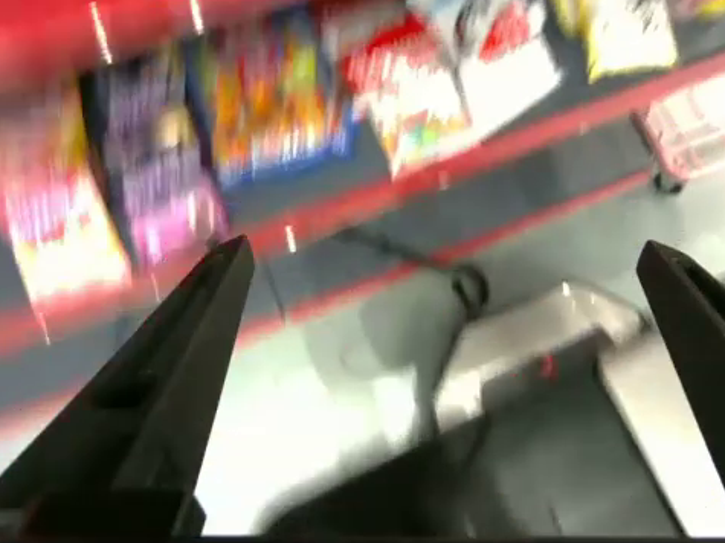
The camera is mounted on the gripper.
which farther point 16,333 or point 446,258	Point 446,258.
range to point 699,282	10.3 cm.
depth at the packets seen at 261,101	59.3 cm.
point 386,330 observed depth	106.8 cm.
